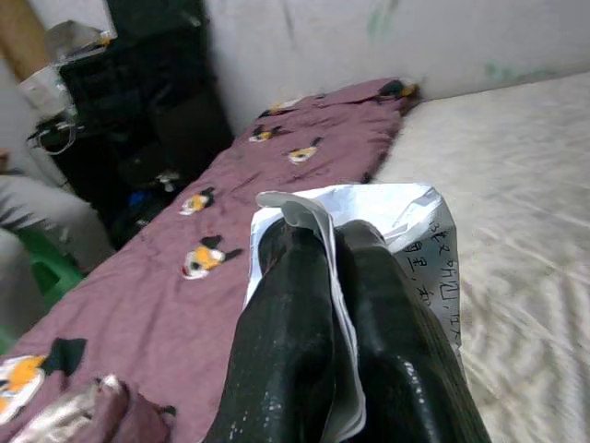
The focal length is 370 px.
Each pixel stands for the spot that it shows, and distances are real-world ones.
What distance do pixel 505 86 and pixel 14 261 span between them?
1.437 m

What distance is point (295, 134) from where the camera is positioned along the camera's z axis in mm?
1211

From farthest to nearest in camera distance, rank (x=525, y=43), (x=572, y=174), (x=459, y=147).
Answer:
(x=525, y=43) > (x=459, y=147) > (x=572, y=174)

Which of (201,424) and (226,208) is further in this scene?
(226,208)

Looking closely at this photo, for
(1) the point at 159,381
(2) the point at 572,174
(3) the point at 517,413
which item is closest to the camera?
(3) the point at 517,413

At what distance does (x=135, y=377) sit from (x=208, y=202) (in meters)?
0.545

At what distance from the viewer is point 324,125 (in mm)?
1182

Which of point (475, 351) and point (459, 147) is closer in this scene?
point (475, 351)

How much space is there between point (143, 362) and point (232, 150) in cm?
84.9

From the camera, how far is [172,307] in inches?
26.57

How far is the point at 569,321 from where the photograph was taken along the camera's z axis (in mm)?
430

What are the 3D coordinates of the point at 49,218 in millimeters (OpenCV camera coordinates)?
(-726, -6, 1124)

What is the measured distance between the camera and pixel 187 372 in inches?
20.77

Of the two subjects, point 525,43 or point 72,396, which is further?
point 525,43

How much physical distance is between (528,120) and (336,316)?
990mm

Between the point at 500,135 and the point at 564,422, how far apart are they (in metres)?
0.664

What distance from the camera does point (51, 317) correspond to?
2.640ft

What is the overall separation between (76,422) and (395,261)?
517 millimetres

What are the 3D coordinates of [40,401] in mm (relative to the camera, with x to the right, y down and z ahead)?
(-384, 274, 577)

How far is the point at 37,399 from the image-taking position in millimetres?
585

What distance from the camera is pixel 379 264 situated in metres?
0.069

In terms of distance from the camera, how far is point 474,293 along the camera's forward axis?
504 millimetres

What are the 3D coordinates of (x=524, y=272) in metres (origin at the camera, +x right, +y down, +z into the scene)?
(0.311, 0.070, 0.507)
